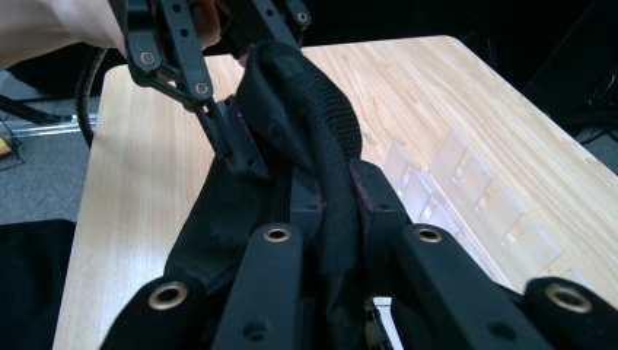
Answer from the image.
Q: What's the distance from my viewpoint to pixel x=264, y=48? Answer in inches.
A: 4.6 in
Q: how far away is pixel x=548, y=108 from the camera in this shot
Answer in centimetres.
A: 109.5 cm
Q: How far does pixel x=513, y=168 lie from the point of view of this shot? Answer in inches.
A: 15.4 in
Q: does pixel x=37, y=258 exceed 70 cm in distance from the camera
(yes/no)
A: no
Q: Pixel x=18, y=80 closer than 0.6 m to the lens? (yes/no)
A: no
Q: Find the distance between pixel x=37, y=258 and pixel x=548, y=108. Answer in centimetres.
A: 139.9 cm
